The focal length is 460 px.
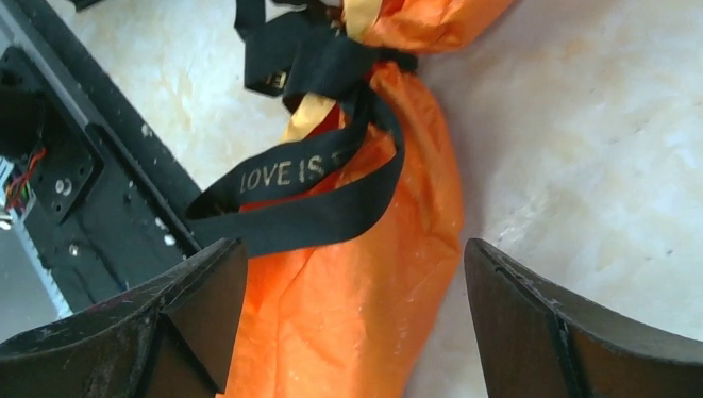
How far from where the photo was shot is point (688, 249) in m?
0.19

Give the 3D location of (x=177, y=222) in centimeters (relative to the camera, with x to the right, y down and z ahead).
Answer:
(-12.9, 1.8, 34.5)

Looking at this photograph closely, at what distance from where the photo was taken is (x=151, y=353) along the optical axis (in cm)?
8.4

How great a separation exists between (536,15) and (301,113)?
133 millimetres

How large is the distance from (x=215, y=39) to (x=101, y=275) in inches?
7.91

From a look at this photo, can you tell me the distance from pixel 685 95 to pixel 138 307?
0.23 metres

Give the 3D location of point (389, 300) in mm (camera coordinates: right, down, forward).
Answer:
(17, 44, 203)

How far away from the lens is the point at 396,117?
0.656 ft

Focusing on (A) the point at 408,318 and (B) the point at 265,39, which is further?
(B) the point at 265,39

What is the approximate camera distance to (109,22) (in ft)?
1.31

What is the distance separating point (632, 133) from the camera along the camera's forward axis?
0.21 metres

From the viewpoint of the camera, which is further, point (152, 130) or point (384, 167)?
point (152, 130)

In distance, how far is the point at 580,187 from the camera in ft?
0.71

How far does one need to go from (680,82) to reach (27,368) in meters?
0.25

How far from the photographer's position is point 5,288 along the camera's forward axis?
421 millimetres

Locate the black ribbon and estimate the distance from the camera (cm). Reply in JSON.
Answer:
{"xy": [311, 57], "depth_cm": 20.5}

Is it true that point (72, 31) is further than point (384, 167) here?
Yes

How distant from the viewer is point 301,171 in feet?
0.64
